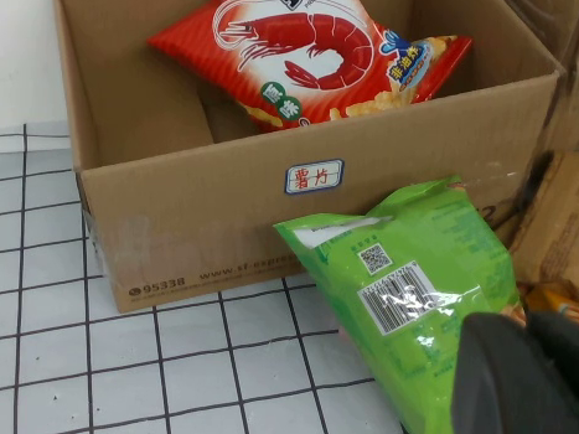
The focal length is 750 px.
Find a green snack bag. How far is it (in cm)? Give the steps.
Position in the image: (412, 292)
Edges: (359, 349), (508, 254)
Apparent size = √((508 - 359)² + (349 - 254)²) = 177 px
Actual size ≈ 10.2 cm
Distance = focal length × actual size / apparent size = 750 × 10.2 / 177 = 43.2 cm
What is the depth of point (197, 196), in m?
0.465
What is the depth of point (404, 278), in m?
0.426
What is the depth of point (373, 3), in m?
0.660
